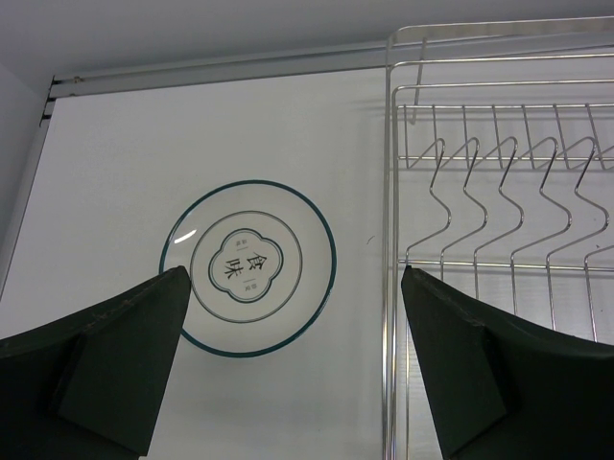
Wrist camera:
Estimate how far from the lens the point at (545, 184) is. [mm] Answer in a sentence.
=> The distance between the lens and the point at (545, 184) is 378 millimeters.
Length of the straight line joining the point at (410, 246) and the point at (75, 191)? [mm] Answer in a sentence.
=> The actual distance between the point at (410, 246) and the point at (75, 191) is close to 400 millimeters.
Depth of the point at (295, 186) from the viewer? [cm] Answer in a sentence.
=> The z-distance from the camera to the point at (295, 186) is 41.5 centimeters.
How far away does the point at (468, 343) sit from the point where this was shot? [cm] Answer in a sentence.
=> The depth of the point at (468, 343) is 8.8 centimeters.
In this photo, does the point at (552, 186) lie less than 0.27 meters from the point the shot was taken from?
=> No
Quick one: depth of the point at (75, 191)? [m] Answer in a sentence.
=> The point at (75, 191) appears at a camera distance of 0.455 meters.
